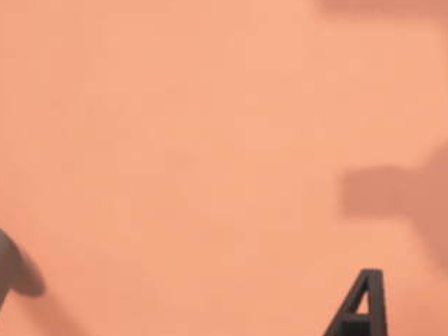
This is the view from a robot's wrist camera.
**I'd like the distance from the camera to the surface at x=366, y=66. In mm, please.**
140

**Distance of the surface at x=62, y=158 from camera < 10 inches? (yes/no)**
yes

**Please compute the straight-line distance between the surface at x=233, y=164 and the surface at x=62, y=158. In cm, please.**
9.3

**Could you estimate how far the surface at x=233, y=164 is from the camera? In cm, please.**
17.9

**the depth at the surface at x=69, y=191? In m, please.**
0.215

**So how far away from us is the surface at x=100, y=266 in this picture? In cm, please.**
24.4

